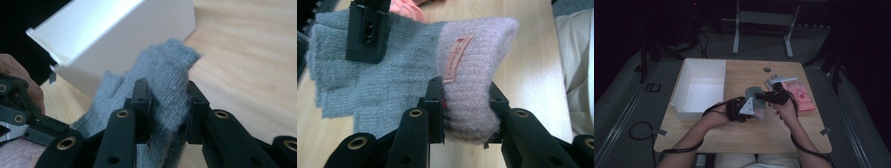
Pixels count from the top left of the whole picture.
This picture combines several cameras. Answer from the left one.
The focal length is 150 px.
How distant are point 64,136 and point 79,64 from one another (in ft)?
0.569

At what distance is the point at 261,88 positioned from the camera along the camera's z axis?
23.8 centimetres

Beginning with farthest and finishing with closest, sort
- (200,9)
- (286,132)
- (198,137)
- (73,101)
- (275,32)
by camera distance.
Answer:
1. (200,9)
2. (73,101)
3. (275,32)
4. (286,132)
5. (198,137)

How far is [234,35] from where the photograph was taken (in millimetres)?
316

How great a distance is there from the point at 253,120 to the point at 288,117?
4.1cm

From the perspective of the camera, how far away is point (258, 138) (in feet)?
0.665

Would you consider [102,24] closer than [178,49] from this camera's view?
No

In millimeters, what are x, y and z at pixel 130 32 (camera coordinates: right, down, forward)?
(-28, -82, 243)

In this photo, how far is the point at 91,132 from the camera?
0.133 m

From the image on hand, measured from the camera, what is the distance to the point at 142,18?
24.6cm

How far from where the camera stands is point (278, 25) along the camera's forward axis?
29.2 centimetres

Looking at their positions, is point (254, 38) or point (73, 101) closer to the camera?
point (254, 38)

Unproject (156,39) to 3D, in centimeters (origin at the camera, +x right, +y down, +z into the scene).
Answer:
(1.4, -8.4, 28.8)

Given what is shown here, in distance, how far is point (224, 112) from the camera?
0.072 meters

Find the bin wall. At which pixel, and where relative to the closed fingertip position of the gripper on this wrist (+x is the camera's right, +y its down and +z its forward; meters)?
(116, 38), offset (-0.058, -0.075, 0.118)

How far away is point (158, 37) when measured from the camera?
29.0 cm

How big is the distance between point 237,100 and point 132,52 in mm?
188
